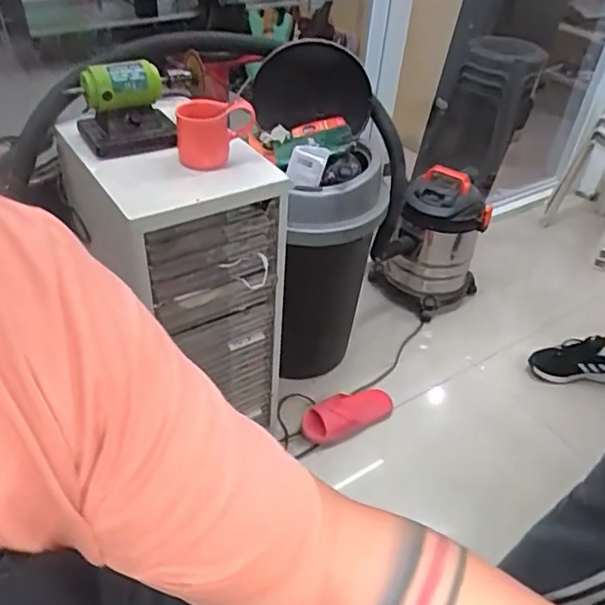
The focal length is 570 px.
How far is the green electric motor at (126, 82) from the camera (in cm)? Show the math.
Opposite edges: (82, 90), (161, 80)
Physical span ≈ 13.6 cm
Span in pixels = √((161 − 82)² + (90 − 80)²) = 80 px
Distance from the camera = focal length × physical span / span in pixels = 570 × 13.6 / 80 = 96.9 cm
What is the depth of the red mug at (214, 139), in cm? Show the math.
Opposite edges: (176, 121), (255, 121)
Physical span ≈ 13.6 cm
Span in pixels = 255 − 176 = 79 px
Distance from the camera = focal length × physical span / span in pixels = 570 × 13.6 / 79 = 98.1 cm
